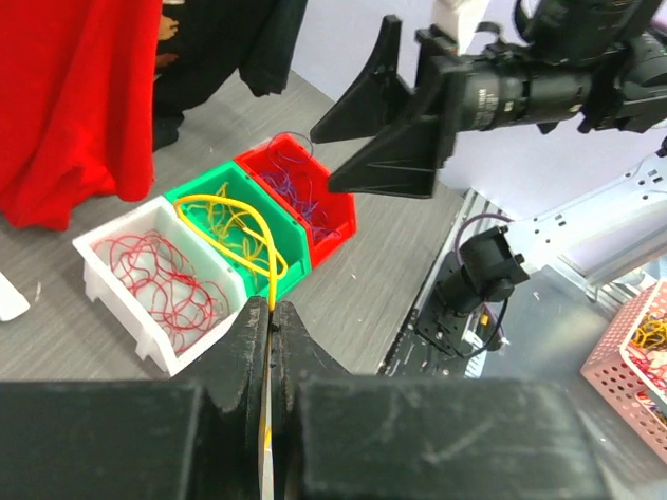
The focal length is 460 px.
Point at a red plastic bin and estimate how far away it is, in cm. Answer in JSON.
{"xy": [278, 161], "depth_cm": 69.0}
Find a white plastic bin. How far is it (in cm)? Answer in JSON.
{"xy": [153, 217], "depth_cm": 54.8}
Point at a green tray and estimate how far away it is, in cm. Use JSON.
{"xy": [291, 243], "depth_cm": 61.4}
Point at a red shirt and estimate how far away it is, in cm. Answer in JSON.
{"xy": [14, 72], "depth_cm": 36.0}
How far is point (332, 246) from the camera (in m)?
0.65
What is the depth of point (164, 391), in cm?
3.4
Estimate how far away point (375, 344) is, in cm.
63.2
